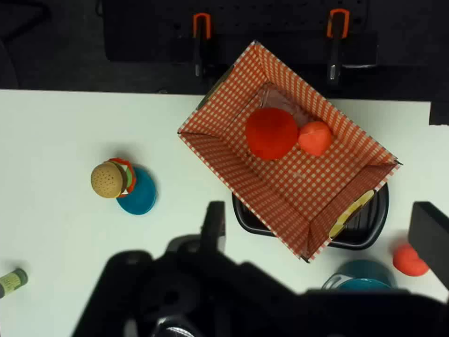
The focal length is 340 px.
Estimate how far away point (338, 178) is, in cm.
54.2
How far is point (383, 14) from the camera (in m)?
0.492
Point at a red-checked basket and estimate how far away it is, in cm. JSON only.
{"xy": [297, 190], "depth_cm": 56.2}
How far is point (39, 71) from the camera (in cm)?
171.5
